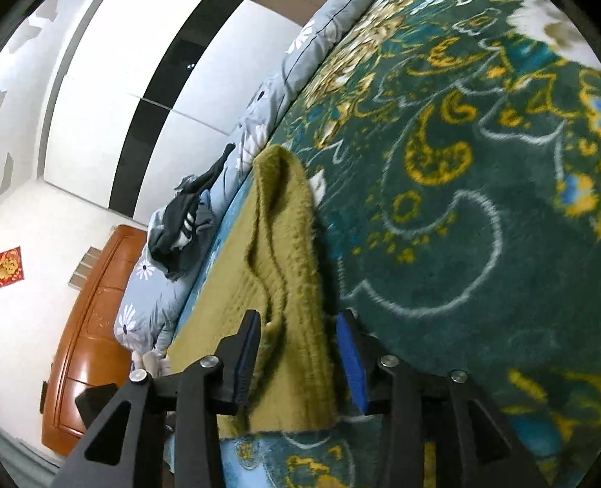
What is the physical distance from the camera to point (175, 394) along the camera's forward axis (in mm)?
61

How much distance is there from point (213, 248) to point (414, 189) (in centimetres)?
56.4

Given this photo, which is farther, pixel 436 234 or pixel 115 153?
pixel 115 153

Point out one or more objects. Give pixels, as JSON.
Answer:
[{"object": "wooden headboard", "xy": [90, 338]}]

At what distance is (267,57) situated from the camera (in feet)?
4.422

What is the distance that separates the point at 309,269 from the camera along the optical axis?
152 mm

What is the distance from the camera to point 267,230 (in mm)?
210

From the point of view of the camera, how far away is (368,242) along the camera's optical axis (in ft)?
0.435

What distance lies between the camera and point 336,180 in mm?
188

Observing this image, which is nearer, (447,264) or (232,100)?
(447,264)

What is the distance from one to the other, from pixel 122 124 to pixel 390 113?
6.915 ft

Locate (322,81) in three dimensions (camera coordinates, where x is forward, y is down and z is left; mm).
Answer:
(340, -276, -38)

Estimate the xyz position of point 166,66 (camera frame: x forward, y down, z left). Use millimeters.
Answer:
(1207, -1333, 979)

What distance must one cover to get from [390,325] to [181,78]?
6.489 ft

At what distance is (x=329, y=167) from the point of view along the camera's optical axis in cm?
20.6

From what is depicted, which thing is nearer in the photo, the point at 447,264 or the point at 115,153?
the point at 447,264

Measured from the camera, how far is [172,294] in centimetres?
73.7

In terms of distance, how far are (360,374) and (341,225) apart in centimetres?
10.5
